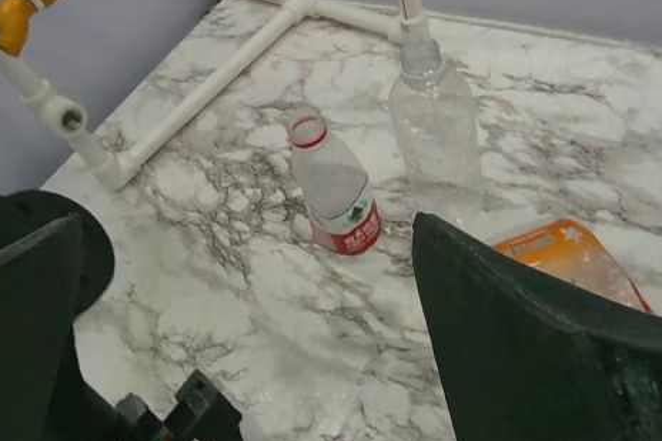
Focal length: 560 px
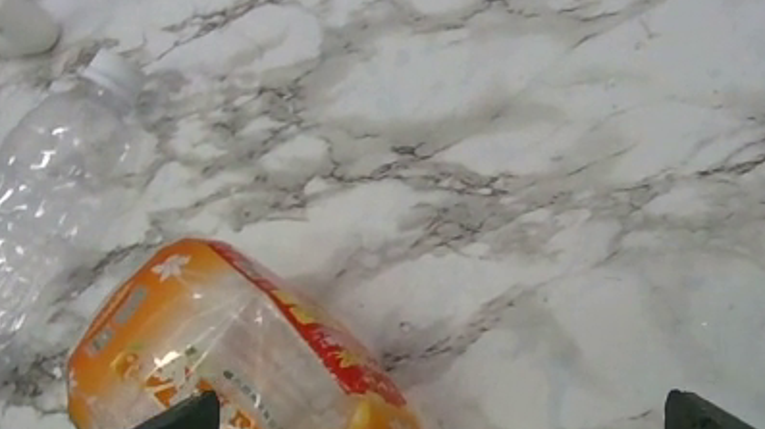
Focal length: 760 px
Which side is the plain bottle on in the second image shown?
Left.
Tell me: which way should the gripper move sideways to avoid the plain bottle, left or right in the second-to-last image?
Left.
